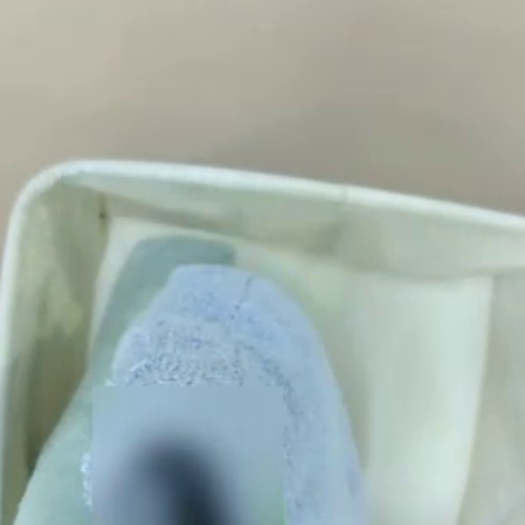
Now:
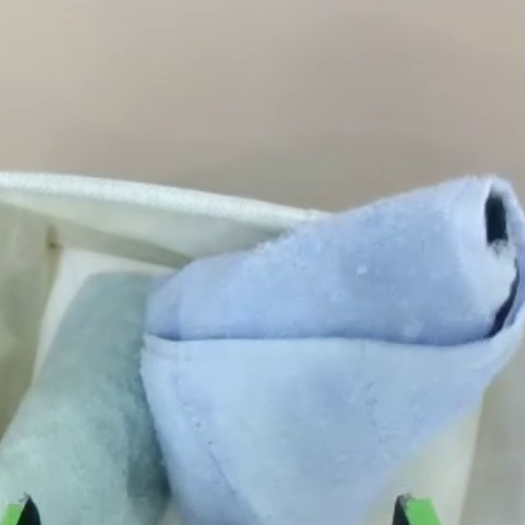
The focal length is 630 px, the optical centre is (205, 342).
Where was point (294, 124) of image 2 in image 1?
[312, 99]
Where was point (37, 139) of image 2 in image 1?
[79, 120]
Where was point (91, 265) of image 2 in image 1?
[138, 232]
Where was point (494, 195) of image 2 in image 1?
moved
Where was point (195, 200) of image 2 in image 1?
[253, 180]
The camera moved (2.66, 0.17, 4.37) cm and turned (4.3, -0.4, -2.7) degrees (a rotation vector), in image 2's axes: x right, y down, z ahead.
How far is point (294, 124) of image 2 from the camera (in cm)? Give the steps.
Match in image 1: (312, 99)
Lens distortion: too large to triangulate
Depth ≈ 34.1 cm
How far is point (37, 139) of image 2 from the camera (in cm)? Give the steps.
Match in image 1: (79, 120)
Lens distortion: too large to triangulate
Depth ≈ 34.9 cm
